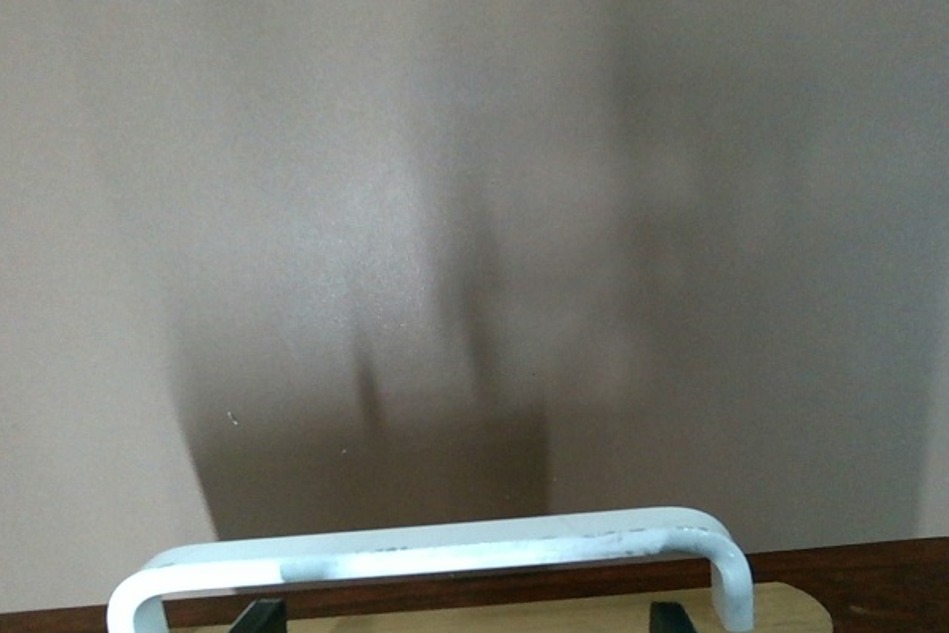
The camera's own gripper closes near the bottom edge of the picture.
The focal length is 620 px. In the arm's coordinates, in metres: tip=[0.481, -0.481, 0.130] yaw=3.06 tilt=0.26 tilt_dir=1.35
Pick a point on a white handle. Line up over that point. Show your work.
White handle: at (424, 557)
Where the gripper would land: (467, 618)
Error right in the picture: about -0.008 m
Error up in the picture: about 0.024 m
Picture right, in the arm's axes = (cos(yaw), sin(yaw)) = (cos(3.06), sin(3.06)) = (-0.997, 0.082)
Picture up, in the arm's axes = (-sin(yaw), cos(yaw)) = (-0.082, -0.997)
Move = error right * picture right + error up * picture up = -0.008 * (-0.997, 0.082) + 0.024 * (-0.082, -0.997) = (0.006, -0.025) m
Target = tip + move = (0.481, -0.481) + (0.006, -0.025) = (0.487, -0.506) m
Distance to move = sqrt(0.006^2 + (-0.025)^2) = 0.026 m
Already lined up (within 0.02 m)? 0.026 >= 0.02, so no
